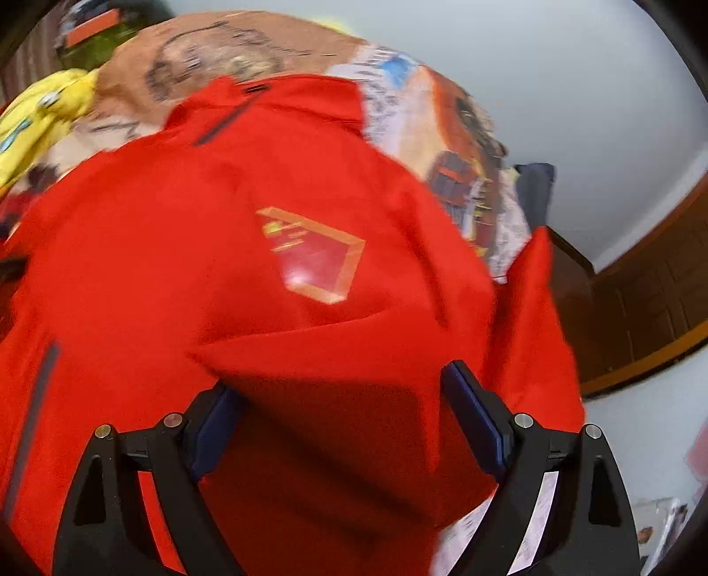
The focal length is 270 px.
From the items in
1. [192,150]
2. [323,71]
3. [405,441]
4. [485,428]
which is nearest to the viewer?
[485,428]

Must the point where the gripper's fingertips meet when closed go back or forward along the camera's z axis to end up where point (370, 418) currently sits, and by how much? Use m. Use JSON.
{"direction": "back", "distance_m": 0.036}

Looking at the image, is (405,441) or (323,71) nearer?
(405,441)

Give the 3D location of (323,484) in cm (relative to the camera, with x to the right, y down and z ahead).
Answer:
(-0.9, 7.5, 8.6)

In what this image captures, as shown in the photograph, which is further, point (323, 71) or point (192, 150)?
point (323, 71)

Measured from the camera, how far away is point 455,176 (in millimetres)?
303

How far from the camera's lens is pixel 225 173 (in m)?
0.145

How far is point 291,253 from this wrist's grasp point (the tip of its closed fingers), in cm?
6.3

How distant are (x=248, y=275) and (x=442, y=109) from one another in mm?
408

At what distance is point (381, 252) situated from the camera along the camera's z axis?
0.485 ft

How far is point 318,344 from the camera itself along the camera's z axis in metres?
0.100

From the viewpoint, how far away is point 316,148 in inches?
6.84

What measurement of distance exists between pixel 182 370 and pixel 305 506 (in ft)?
0.245

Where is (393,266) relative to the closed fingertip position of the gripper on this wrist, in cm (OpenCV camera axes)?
(2.5, -5.1, 1.7)

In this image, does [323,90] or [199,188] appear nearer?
[199,188]

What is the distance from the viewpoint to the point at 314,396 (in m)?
0.090

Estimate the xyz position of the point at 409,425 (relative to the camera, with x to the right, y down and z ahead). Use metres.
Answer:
(0.025, 0.052, 0.096)

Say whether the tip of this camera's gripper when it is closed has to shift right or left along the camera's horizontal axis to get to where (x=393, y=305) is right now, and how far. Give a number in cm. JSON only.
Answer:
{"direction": "right", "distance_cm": 2.3}

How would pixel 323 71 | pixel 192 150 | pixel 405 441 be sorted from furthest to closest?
pixel 323 71 > pixel 192 150 > pixel 405 441

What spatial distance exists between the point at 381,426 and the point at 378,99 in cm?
33.5

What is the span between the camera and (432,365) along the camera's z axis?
10.9 cm

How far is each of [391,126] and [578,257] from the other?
1881 millimetres

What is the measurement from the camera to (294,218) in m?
0.142

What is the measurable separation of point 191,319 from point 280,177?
0.327 ft

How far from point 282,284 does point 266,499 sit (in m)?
0.095

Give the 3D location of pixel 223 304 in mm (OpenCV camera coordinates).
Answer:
(-54, 5, 112)

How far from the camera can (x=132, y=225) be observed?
0.372 feet
